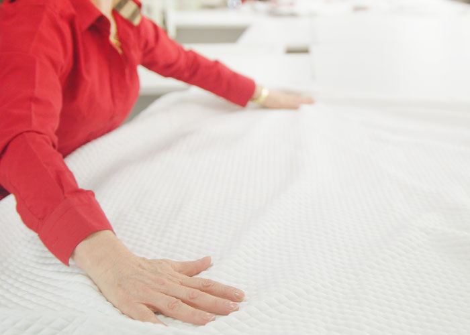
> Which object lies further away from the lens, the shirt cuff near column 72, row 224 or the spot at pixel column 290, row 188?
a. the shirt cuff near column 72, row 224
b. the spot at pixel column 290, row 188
b
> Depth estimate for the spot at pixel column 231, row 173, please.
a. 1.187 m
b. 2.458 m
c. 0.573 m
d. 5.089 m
a
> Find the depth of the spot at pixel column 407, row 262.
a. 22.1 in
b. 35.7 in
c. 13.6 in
b
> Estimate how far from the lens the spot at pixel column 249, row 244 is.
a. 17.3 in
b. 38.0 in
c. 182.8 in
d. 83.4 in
b
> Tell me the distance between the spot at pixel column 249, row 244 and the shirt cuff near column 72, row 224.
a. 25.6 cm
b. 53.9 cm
a
